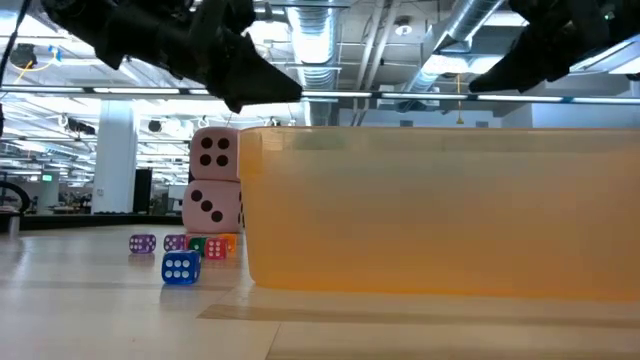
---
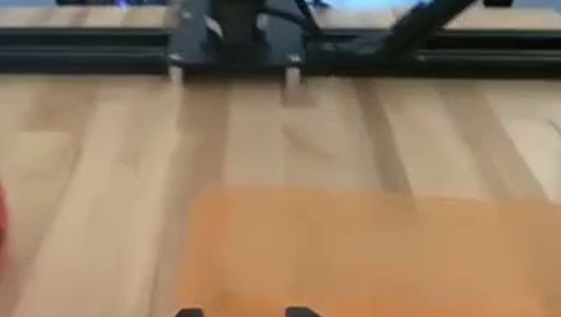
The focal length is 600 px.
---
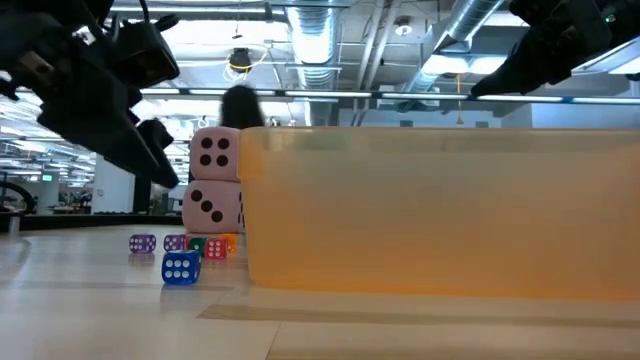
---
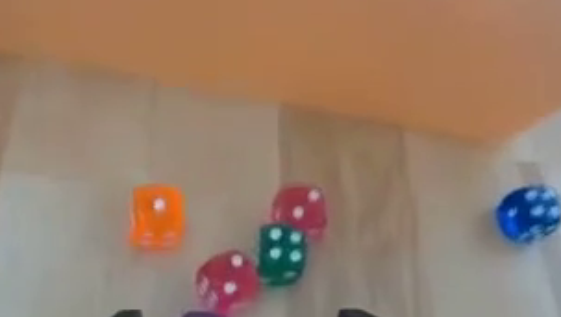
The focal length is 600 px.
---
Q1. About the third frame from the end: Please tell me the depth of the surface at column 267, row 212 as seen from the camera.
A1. The surface at column 267, row 212 sits about 36.2 cm away.

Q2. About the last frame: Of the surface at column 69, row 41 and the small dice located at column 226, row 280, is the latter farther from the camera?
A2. No

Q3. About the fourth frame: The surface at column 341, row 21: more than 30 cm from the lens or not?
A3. No

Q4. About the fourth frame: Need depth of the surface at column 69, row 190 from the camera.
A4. 17.3 cm from the camera.

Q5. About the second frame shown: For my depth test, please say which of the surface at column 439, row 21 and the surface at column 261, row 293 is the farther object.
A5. That would be the surface at column 439, row 21.

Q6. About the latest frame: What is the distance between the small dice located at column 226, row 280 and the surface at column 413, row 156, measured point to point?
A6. About 9.1 cm apart.

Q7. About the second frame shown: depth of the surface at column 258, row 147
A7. 47.2 cm, roughly.

